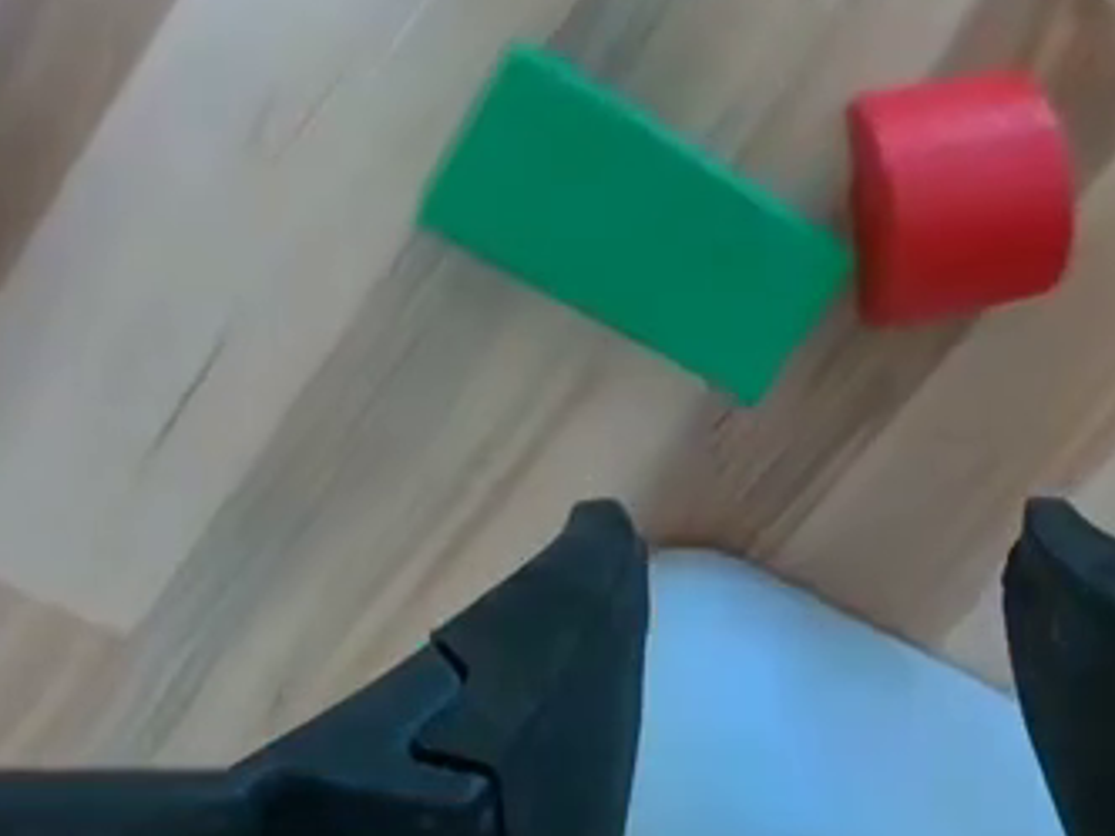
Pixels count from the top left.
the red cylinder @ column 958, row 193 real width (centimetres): 3.3
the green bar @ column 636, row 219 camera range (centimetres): 15.8
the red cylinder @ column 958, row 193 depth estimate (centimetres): 16.1
